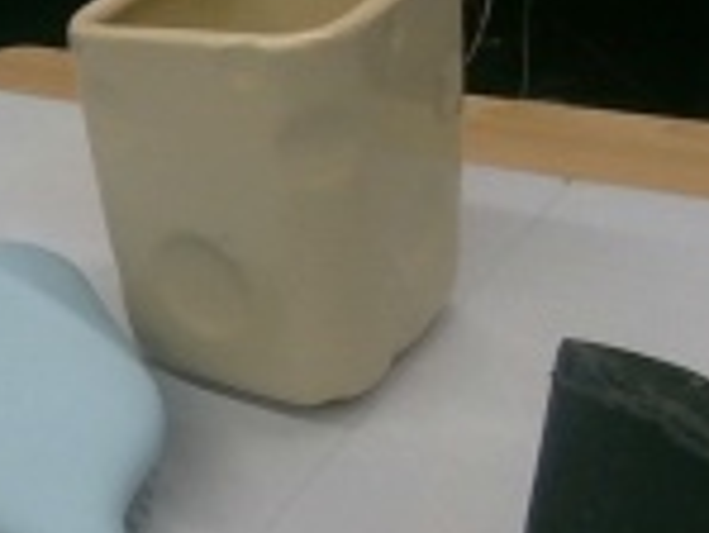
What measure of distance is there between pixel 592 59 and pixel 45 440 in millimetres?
1696

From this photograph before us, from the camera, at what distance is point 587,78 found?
72.85 inches

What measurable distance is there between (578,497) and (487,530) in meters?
0.16

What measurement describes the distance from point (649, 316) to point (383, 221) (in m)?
0.10

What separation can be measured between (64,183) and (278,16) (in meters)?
0.15

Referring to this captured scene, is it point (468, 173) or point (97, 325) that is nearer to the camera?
point (97, 325)

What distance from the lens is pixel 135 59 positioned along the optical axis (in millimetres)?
246

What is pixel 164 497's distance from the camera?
263mm

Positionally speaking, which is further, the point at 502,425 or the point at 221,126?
the point at 502,425

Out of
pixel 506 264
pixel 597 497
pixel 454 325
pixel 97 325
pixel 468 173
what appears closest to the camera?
pixel 597 497

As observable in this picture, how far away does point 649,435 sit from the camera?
91mm

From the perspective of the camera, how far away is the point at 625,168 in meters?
0.43

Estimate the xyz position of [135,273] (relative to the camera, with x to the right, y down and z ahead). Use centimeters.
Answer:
(-6.1, 0.2, 28.6)

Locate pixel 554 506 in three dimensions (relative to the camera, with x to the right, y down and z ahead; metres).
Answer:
(0.018, 0.023, 0.103)

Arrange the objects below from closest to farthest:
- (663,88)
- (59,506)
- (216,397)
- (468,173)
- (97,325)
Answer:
(59,506), (97,325), (216,397), (468,173), (663,88)

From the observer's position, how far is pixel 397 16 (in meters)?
0.25

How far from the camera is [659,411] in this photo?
92 millimetres

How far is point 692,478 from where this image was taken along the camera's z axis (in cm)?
8.6

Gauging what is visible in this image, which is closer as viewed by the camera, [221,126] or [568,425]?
[568,425]

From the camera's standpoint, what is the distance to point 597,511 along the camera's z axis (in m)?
0.10

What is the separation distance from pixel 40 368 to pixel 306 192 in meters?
0.08

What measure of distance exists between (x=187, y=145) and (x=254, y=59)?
3.0cm

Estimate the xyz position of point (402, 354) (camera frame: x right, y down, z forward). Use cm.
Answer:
(1.3, 2.6, 31.3)
